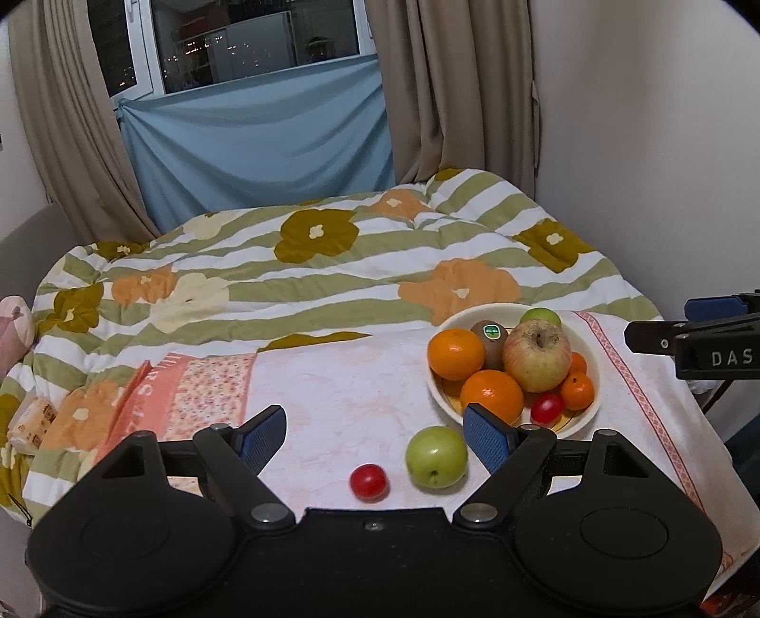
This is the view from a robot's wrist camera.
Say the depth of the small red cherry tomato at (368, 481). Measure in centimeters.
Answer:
~28.4 centimeters
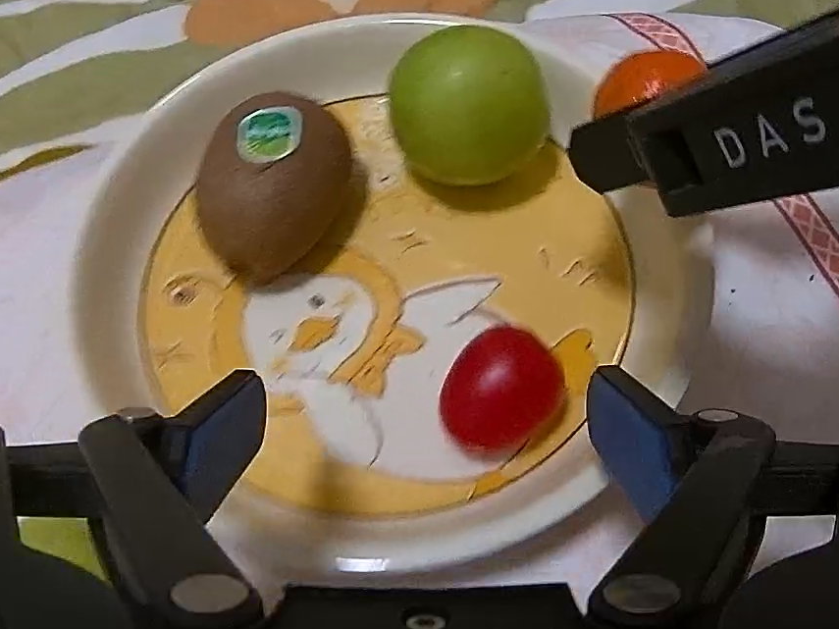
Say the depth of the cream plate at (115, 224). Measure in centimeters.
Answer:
~23.2 centimeters
